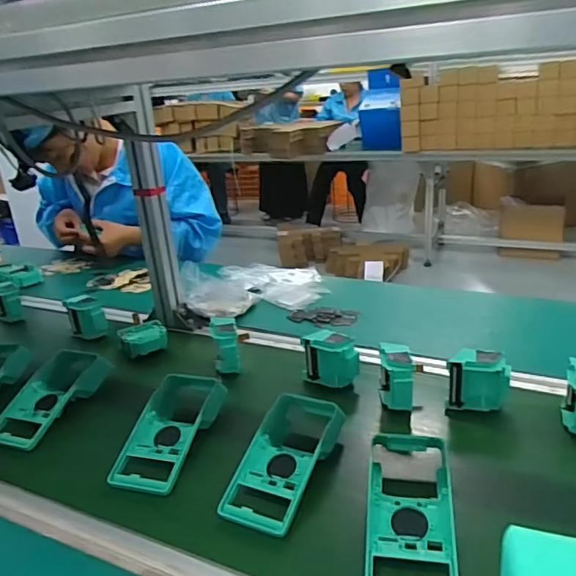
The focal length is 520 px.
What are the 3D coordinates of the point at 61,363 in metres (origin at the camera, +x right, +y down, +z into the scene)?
(-0.374, 0.124, 0.866)

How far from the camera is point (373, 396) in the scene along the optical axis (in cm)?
77.2

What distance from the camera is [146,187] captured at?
0.941 metres

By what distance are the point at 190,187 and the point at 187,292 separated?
580mm

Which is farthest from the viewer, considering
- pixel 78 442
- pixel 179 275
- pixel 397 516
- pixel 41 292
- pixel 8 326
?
pixel 41 292

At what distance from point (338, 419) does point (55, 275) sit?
110.4 centimetres

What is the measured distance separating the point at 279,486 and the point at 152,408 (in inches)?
9.09

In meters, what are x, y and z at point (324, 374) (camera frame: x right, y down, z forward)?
(0.057, 0.135, 0.821)

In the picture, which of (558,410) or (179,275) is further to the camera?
(179,275)

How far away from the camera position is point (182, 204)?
1.509 meters

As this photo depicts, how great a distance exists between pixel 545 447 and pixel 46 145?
1289 mm

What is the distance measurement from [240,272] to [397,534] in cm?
74.7

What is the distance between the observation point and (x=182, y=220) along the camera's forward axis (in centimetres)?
151.6

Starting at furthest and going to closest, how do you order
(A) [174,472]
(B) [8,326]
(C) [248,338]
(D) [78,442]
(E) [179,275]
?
1. (B) [8,326]
2. (E) [179,275]
3. (C) [248,338]
4. (D) [78,442]
5. (A) [174,472]

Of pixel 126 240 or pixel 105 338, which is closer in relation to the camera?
pixel 105 338

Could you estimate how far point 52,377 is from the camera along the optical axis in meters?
0.855

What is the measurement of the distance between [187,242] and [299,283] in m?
0.537

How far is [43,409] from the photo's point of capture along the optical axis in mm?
815

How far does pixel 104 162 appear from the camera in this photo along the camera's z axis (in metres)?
1.470

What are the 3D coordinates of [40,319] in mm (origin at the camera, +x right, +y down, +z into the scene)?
(-633, 82, 1344)

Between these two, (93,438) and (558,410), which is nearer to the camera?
(558,410)

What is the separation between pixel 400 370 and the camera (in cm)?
70.1

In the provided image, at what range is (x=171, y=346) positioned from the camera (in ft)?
3.403
